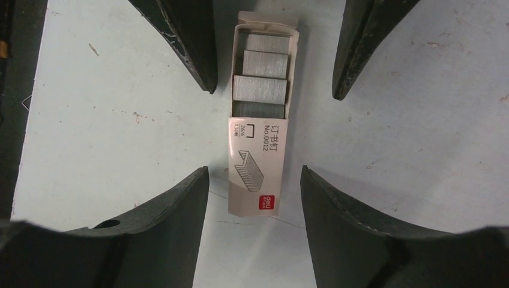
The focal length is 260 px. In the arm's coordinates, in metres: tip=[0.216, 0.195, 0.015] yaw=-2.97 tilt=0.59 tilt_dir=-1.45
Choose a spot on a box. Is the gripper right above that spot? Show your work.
Box: pixel (257, 134)
Going straight down, the gripper lands at: (253, 173)
Error right in the picture ≈ 0.001 m
Error up in the picture ≈ 0.027 m
Picture right, in the arm's axes = (cos(yaw), sin(yaw)) = (cos(-2.97), sin(-2.97)) = (-0.985, -0.171)
Picture up, in the arm's axes = (-sin(yaw), cos(yaw)) = (0.171, -0.985)
Move = error right × picture right + error up × picture up = 0.001 × (-0.985, -0.171) + 0.027 × (0.171, -0.985) = (0.004, -0.027) m
New position = tip + move = (0.216, 0.195) + (0.004, -0.027) = (0.220, 0.168) m
Length of the move = √(0.004² + (-0.027)²) = 0.027 m
Lined up (within 0.02 m)? 0.027 ≥ 0.02, so no
